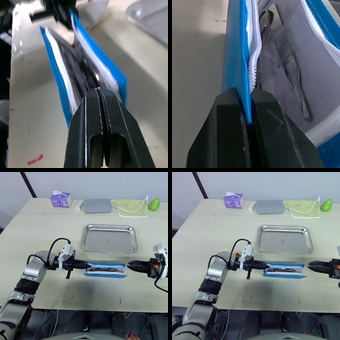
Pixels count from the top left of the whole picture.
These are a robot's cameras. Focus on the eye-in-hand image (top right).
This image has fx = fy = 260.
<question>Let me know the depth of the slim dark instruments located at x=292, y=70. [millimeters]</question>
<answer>approximately 138 mm</answer>
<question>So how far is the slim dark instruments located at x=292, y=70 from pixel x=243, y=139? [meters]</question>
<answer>approximately 0.078 m</answer>
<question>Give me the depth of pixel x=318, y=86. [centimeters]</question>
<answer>approximately 11.7 cm</answer>
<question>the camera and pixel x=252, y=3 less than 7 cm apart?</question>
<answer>nope</answer>
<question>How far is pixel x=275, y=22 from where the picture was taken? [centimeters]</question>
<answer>approximately 18.1 cm</answer>
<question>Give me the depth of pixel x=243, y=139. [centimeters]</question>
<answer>approximately 6.6 cm</answer>
